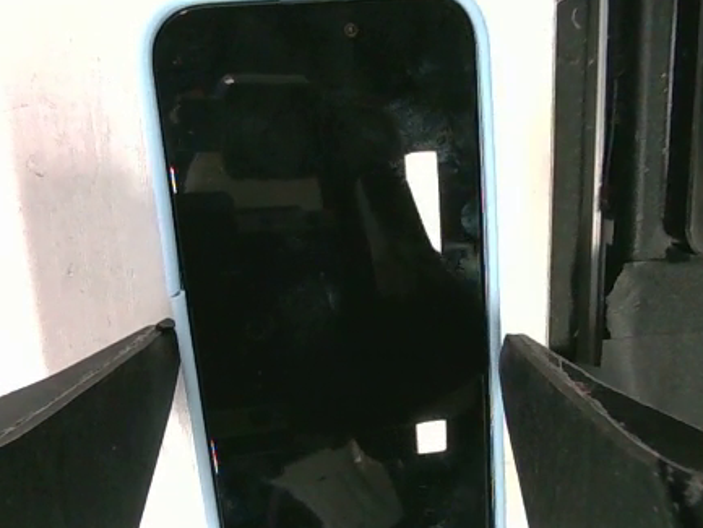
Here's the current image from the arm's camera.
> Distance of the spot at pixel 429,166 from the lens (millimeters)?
From the viewpoint of this photo, the spot at pixel 429,166 is 150 mm away.
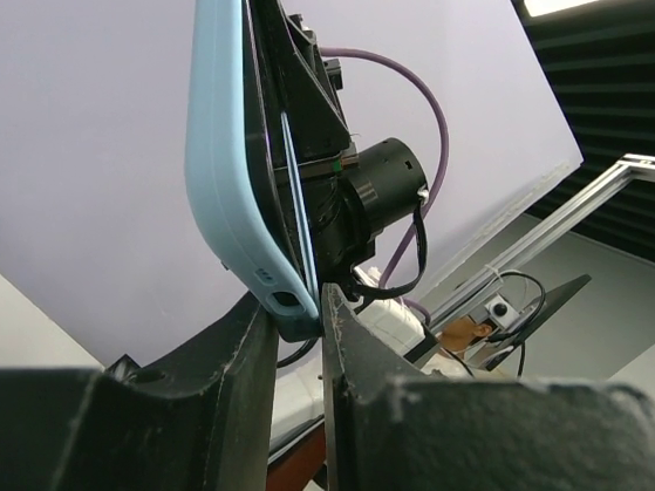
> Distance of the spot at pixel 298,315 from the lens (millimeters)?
From the viewpoint of this photo, the spot at pixel 298,315 is 115 mm away.
